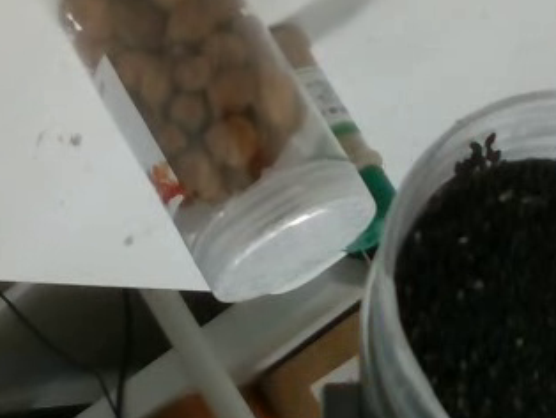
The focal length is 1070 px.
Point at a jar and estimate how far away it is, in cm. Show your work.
Position in the image: (262, 195)
Opposite edges: (133, 153), (287, 65)
Apparent span = √((287 − 133)² + (153 − 65)²) = 177 px
Physical span ≈ 6.1 cm
Depth = focal length × physical span / apparent span = 1070 × 6.1 / 177 = 36.9 cm
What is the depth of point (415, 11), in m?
0.54
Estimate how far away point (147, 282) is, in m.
0.67
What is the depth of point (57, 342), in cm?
156.2
